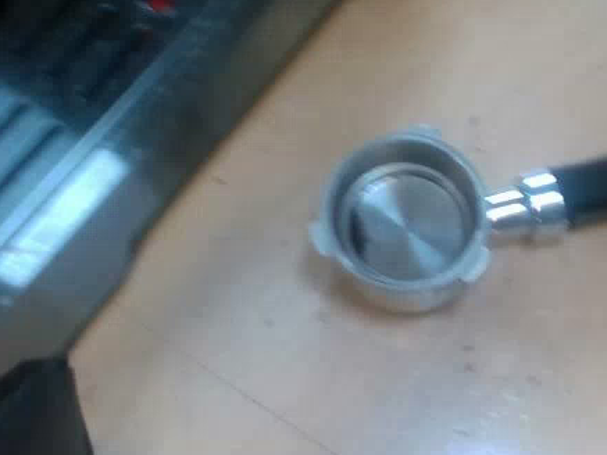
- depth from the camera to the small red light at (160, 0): 31.1 cm
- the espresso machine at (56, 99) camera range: 29.5 cm
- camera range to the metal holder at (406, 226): 31.6 cm
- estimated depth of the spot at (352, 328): 31.6 cm
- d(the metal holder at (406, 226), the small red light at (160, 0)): 12.3 cm
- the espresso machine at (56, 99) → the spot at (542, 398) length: 20.2 cm
